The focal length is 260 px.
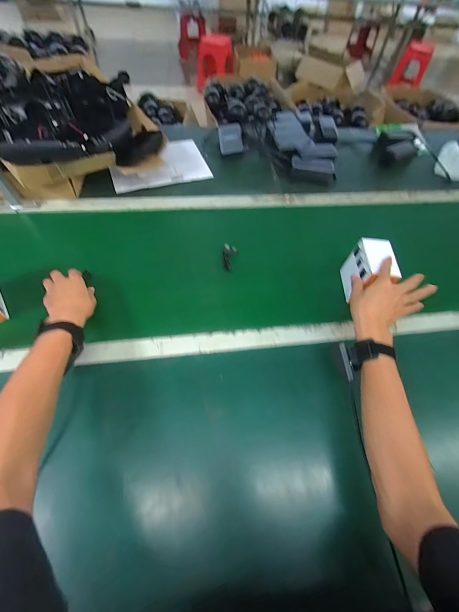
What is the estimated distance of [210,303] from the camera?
1.992 ft

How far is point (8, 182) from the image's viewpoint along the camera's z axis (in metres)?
0.633

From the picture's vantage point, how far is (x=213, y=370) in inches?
19.47

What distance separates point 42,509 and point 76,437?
0.095 m

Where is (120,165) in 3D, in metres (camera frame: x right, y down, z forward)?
(-0.279, -0.359, 0.668)

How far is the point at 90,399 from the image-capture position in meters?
0.459

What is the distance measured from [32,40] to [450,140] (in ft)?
7.764

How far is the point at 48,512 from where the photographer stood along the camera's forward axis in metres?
0.376

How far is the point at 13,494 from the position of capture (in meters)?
0.263

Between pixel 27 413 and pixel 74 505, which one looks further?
pixel 74 505

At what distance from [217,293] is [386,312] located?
0.343 meters

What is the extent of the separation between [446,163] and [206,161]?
2.814 ft

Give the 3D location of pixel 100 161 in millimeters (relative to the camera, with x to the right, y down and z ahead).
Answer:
(-319, -358, 646)

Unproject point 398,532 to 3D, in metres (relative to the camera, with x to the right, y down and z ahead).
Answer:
(0.203, 0.272, 0.314)

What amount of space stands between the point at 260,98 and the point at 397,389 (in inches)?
76.01

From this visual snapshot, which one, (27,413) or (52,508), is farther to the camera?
(52,508)

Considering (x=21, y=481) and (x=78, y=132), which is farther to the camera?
(x=78, y=132)

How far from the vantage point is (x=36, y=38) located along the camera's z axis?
1645 millimetres

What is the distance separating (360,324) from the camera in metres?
0.449

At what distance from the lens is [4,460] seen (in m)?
0.270

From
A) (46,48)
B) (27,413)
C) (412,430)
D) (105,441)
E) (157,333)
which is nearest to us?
(27,413)

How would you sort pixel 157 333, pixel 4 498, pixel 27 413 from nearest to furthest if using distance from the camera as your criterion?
pixel 4 498, pixel 27 413, pixel 157 333

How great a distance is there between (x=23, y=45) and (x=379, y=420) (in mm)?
2412
